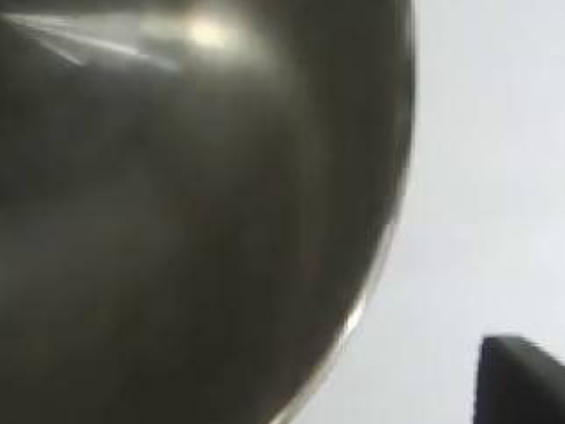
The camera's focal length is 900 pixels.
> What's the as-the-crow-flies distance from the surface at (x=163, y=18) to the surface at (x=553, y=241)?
About 127 millimetres.
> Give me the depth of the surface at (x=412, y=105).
About 249 millimetres.
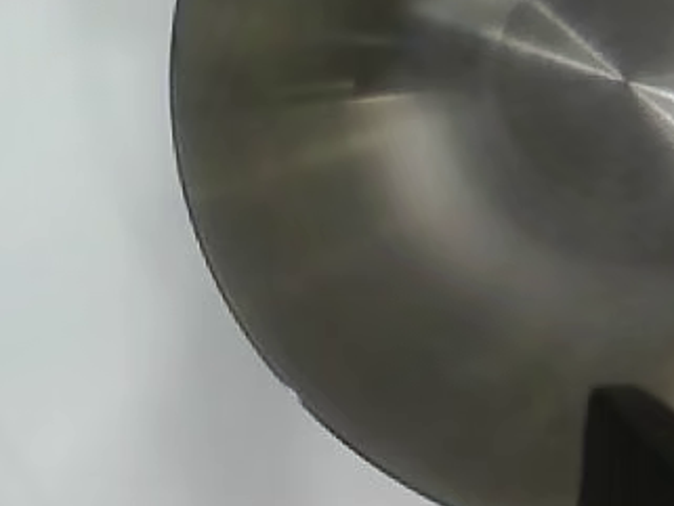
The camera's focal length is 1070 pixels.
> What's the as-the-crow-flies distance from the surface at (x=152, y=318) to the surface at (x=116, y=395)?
About 37 millimetres.
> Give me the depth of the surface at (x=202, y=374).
About 408 millimetres.
